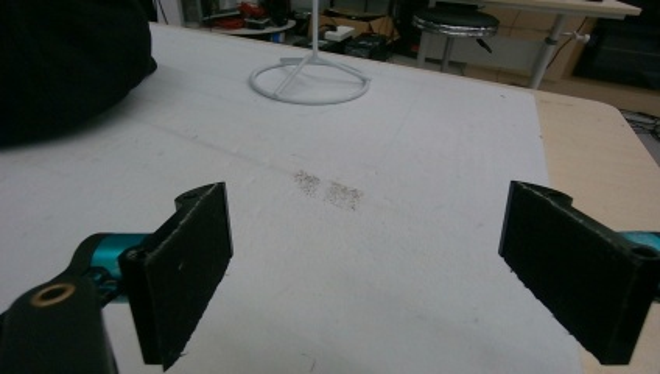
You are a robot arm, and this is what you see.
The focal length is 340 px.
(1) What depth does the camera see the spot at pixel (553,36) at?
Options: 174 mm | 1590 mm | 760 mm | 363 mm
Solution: 1590 mm
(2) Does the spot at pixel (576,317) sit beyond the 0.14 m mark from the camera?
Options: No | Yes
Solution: No
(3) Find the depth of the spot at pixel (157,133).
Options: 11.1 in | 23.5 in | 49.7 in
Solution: 11.1 in
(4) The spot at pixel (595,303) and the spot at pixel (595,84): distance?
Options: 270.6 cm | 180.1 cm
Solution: 270.6 cm
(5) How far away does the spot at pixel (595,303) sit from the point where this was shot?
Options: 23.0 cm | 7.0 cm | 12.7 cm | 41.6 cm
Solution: 7.0 cm
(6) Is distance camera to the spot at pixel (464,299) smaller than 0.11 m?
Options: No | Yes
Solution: No
